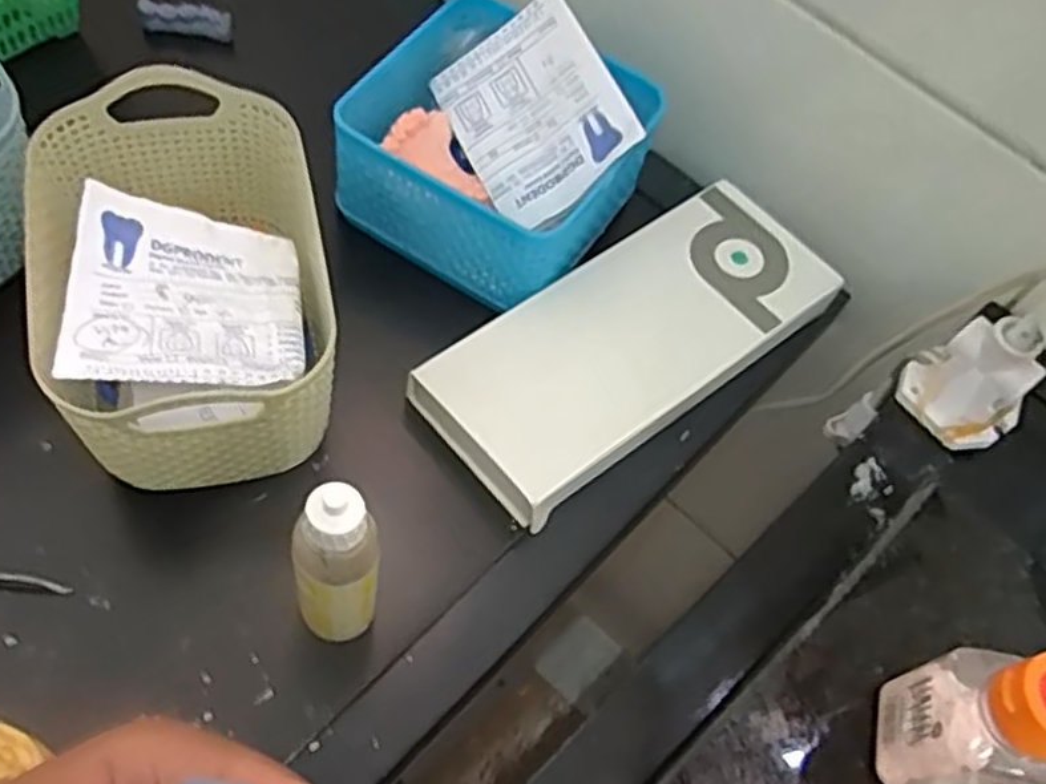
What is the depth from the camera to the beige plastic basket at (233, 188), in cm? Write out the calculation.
Opposite edges: (174, 65), (174, 491)
True size parallel to the image plane ~ 19.1 cm
Size in the image = 491 - 65 = 426 px
Focal length ~ 900 px
Depth = focal length * true size / size in the image = 900 * 19.1 / 426 = 40.4 cm
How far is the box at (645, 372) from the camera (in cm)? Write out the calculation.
Opposite edges: (463, 463), (778, 222)
True size parallel to the image plane ~ 19.8 cm
Size in the image = sqrt((778 - 463)**2 + (463 - 222)**2) = 397 px
Depth = focal length * true size / size in the image = 900 * 19.8 / 397 = 44.9 cm
